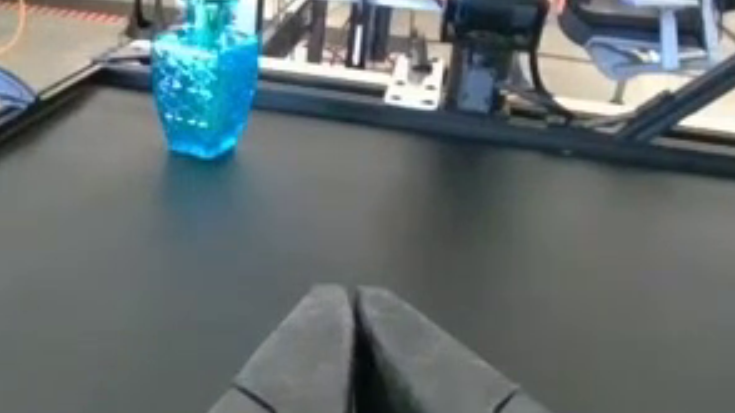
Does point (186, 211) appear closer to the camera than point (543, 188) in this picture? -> yes
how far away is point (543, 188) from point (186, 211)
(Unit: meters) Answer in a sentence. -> The estimated distance from point (543, 188) to point (186, 211) is 0.285 meters.
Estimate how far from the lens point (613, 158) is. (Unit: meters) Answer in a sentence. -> Looking through the camera, point (613, 158) is about 0.737 meters away.
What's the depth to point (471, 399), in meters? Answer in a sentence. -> In camera coordinates, point (471, 399) has a depth of 0.074 meters.
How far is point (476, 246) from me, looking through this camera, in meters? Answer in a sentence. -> By my estimate, point (476, 246) is 0.549 meters from the camera.
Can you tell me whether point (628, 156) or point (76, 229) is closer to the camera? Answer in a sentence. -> Looking at point (628, 156) and point (76, 229), what sits nearer the lens is point (76, 229).
